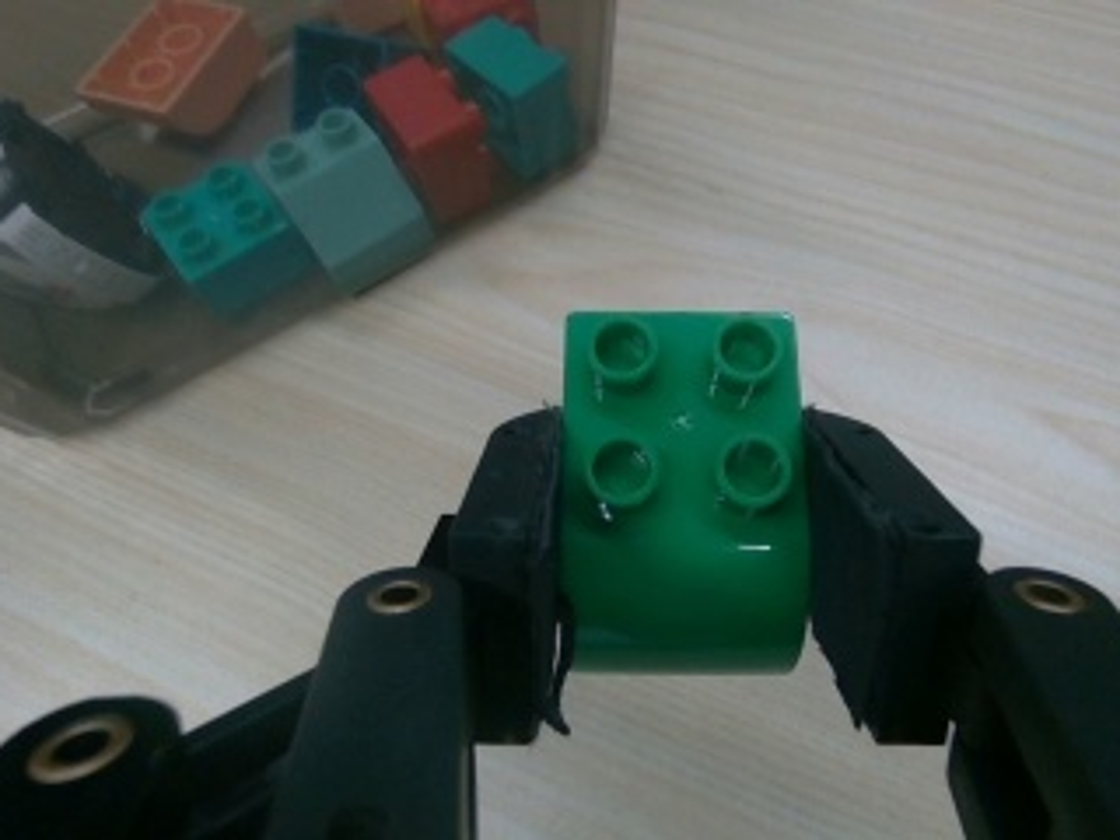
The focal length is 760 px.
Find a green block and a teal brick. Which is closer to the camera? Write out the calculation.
Green block: pixel (684, 558), depth ≈ 9.3 cm
Teal brick: pixel (330, 173), depth ≈ 18.3 cm
Depths: 9.3 < 18.3
Closer: green block
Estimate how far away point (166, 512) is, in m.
0.196
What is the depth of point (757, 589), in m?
0.092
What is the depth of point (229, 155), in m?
0.163
